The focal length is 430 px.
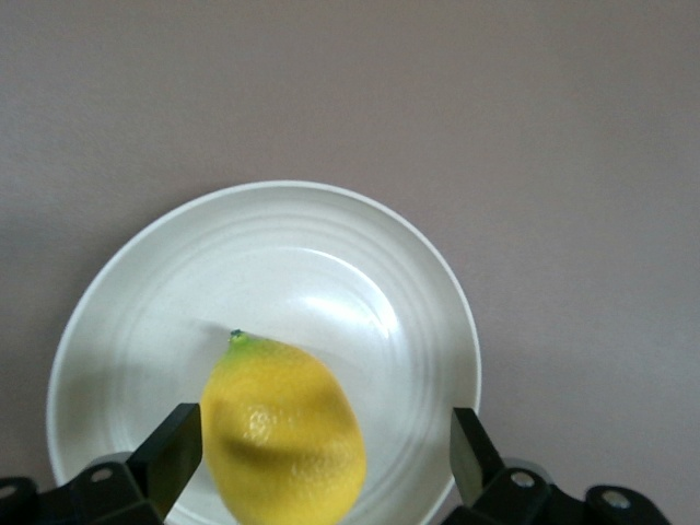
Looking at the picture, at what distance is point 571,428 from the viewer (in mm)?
286

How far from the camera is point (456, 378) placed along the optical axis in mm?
231

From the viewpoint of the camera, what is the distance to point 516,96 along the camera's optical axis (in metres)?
0.268

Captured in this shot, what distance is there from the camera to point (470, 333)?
0.227 metres

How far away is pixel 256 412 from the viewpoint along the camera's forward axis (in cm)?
15.7

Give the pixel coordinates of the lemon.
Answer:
(287,431)

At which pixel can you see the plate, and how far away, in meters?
(361, 263), 0.223 meters

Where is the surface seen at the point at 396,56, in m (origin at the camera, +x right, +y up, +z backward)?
(0.025, 0.120, -0.241)

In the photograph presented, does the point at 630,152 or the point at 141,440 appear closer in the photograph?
the point at 141,440

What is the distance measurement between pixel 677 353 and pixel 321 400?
11.90 inches

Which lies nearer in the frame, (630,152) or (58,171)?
(58,171)

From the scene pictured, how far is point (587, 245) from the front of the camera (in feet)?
0.948

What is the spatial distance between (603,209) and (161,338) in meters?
0.290

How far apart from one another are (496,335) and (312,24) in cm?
20.8

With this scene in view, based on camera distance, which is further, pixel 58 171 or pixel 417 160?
pixel 417 160

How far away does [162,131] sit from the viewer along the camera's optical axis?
20.2cm

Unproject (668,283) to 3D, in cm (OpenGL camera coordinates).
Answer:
(23.7, -1.3, -31.6)

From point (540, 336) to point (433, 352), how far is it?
90 mm

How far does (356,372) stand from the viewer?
227 millimetres
